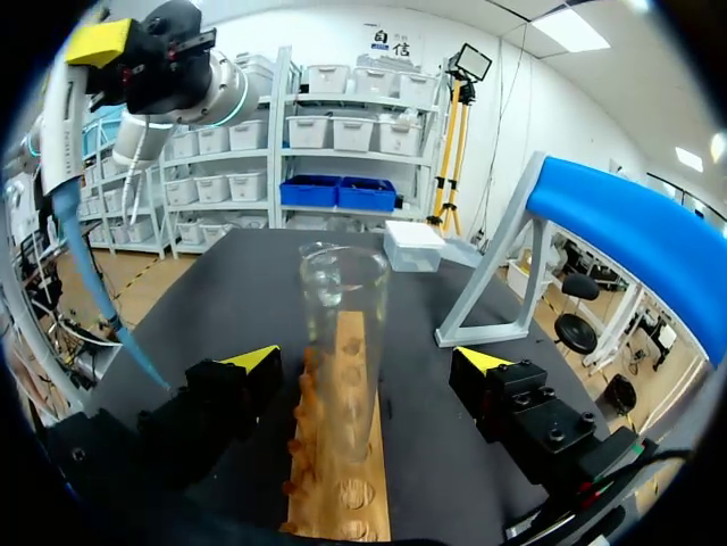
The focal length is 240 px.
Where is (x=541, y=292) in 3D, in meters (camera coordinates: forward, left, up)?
(1.730, -1.542, -0.240)

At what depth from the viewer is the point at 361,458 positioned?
0.342 ft

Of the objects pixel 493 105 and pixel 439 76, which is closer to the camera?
pixel 439 76

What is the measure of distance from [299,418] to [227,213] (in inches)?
89.31

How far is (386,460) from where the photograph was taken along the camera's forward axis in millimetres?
166

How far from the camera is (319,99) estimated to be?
4.409 ft

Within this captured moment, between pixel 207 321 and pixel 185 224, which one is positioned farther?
pixel 185 224

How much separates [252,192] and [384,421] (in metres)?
1.878

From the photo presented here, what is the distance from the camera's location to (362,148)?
4.919 ft

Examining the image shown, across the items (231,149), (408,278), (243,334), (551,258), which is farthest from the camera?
(551,258)

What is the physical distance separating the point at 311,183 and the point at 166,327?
195.8 centimetres

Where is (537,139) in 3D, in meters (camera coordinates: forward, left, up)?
(1.961, -1.950, 1.458)

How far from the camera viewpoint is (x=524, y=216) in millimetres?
221

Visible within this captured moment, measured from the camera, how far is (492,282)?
1.547ft

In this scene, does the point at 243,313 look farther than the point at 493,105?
No

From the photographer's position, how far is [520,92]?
1.710 metres

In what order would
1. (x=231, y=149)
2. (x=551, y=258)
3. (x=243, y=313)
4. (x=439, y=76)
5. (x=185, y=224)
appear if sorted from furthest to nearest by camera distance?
(x=551, y=258) > (x=185, y=224) > (x=231, y=149) > (x=439, y=76) > (x=243, y=313)

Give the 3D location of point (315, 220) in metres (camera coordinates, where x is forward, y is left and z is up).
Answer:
(2.022, 0.464, 0.399)

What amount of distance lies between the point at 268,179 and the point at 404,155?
1.012 meters

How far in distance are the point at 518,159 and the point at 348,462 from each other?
289.4 cm

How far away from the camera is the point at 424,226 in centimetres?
54.6

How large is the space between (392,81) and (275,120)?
881mm

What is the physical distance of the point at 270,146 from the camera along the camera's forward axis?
148.4cm
